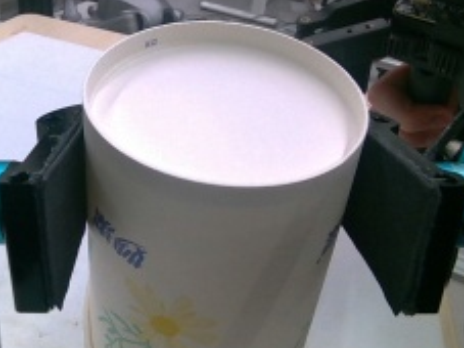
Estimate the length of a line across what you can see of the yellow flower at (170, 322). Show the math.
Physical size ≈ 1.7 cm
Edges: (137, 302), (209, 345)
Size in the image = √((209 - 137)² + (345 - 302)²) = 84 px
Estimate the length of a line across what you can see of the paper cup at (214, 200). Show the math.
Physical size ≈ 4.9 cm
Edges: (88, 200), (346, 200)
Size in the image = 346 - 88 = 258 px
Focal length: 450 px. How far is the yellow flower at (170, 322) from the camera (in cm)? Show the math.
Distance = focal length × physical size / size in the image = 450 × 1.7 / 84 = 9.1 cm
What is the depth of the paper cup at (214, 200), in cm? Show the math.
Distance = focal length × physical size / size in the image = 450 × 4.9 / 258 = 8.5 cm
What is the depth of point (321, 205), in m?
0.078
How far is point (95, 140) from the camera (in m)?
0.081
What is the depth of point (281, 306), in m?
0.088
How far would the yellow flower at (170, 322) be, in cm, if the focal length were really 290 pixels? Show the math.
Distance = focal length × physical size / size in the image = 290 × 1.7 / 84 = 5.9 cm
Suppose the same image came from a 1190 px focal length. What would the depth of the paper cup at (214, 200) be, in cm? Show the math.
Distance = focal length × physical size / size in the image = 1190 × 4.9 / 258 = 22.6 cm
